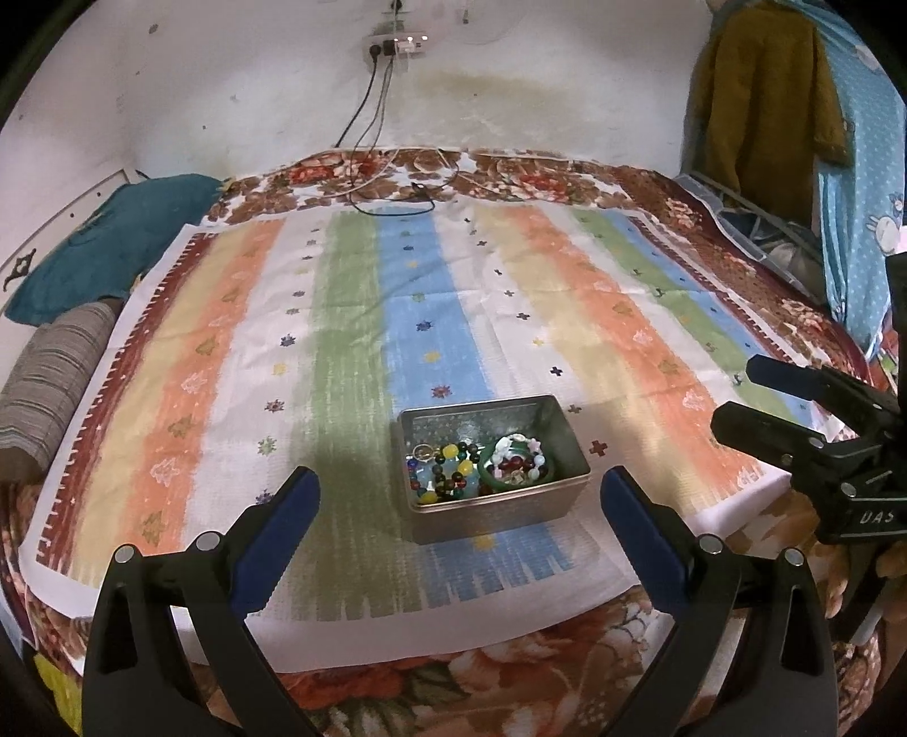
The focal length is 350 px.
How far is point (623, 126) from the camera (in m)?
0.93
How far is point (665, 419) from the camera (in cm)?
37.3
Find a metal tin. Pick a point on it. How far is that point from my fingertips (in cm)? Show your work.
Where the fingertips would meet: pixel (459, 464), depth ≈ 13.1 cm
Metal tin: pixel (539, 418), depth ≈ 32.2 cm
Forward = object depth − fingertip depth = 32.2 − 13.1 = 19.1 cm
Right of the fingertips ≈ 7.6 cm
Down from the fingertips ≈ 0.7 cm
Total distance = √(forward² + right² + down²) = √(19.1² + 7.6² + 0.7²) = 20.6 cm
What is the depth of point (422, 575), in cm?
23.7
